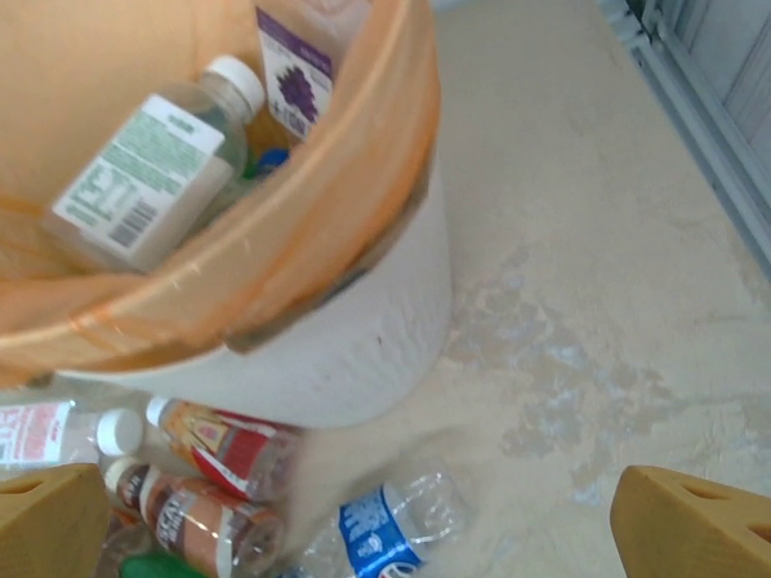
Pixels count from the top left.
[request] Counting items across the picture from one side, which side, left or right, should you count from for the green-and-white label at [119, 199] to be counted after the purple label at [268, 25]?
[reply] right
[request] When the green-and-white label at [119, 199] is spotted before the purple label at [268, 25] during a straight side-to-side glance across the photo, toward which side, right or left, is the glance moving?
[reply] right
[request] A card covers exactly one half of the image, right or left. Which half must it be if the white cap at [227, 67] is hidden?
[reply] left
